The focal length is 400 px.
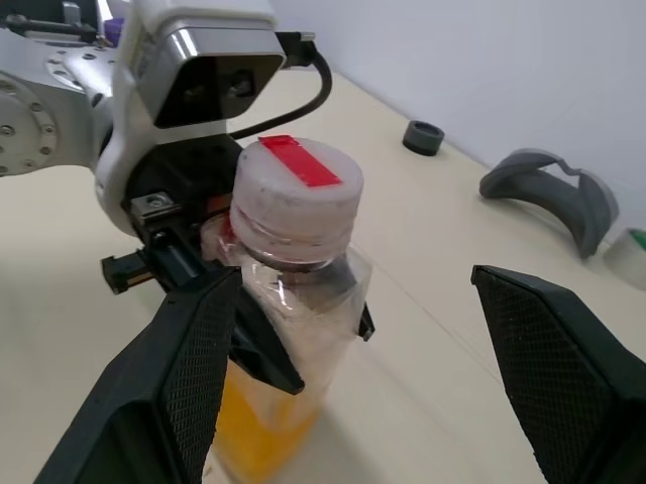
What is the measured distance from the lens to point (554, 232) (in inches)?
21.48

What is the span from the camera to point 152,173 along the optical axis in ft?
0.51

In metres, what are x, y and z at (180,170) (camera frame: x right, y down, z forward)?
(-0.052, -0.027, 0.148)

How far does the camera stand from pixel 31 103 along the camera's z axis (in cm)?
18.0

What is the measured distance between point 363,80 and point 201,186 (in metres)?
0.74

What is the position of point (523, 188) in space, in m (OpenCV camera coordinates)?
(0.280, -0.075, 0.538)

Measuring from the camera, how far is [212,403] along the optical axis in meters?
0.08

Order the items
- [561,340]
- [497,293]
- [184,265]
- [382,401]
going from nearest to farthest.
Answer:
1. [561,340]
2. [497,293]
3. [184,265]
4. [382,401]

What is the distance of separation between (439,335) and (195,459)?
0.972 feet

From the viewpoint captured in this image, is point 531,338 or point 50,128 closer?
point 531,338

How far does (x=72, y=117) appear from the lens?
0.628 ft

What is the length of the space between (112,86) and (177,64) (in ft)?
0.17

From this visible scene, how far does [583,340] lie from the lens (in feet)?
0.21

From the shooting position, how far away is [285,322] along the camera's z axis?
0.12 meters

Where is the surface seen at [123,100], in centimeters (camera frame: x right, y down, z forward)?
(-7.1, -5.3, 14.4)

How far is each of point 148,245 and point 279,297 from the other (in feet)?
0.19

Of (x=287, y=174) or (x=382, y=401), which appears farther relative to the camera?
(x=382, y=401)

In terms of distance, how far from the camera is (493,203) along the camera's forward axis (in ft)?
1.86

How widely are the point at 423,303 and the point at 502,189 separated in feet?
0.92

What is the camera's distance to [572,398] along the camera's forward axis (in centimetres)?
6.5

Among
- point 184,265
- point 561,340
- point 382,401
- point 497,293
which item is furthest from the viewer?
point 382,401

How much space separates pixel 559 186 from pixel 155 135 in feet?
1.72
